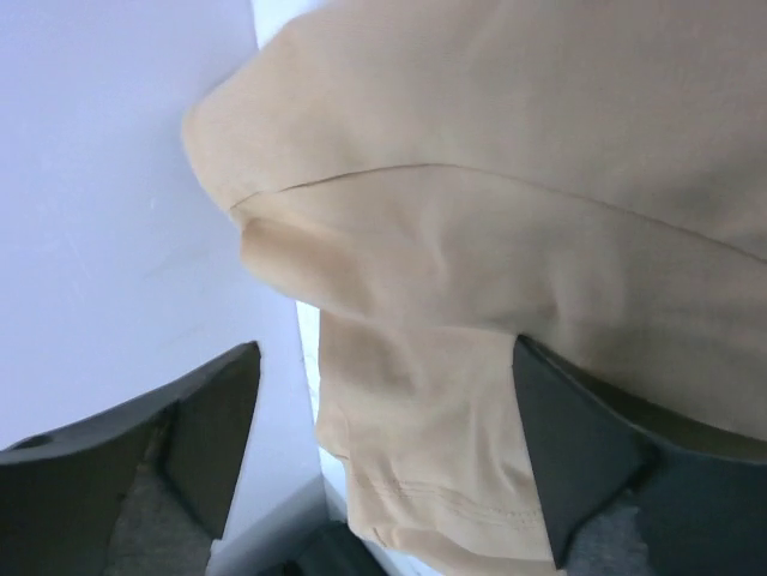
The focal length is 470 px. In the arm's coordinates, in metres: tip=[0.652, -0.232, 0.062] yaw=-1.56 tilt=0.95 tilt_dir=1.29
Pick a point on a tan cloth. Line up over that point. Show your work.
Tan cloth: pixel (459, 174)
Going straight down, the gripper lands at: (431, 324)
Gap right in the image ≈ -0.001 m
Gap up in the image ≈ 0.051 m
Image right, in the arm's axes = (cos(yaw), sin(yaw)) = (cos(-1.56), sin(-1.56)) = (0.011, -1.000)
Image up, in the arm's axes = (-sin(yaw), cos(yaw)) = (1.000, 0.011)
Move = gap right × image right + gap up × image up = -0.001 × (0.011, -1.000) + 0.051 × (1.000, 0.011) = (0.051, 0.002) m
New position = tip + move = (0.652, -0.232) + (0.051, 0.002) = (0.703, -0.230) m
Distance to move = √(0.051² + 0.002²) = 0.051 m
Already lined up (within 0.02 m)? 0.051 ≥ 0.02, so no
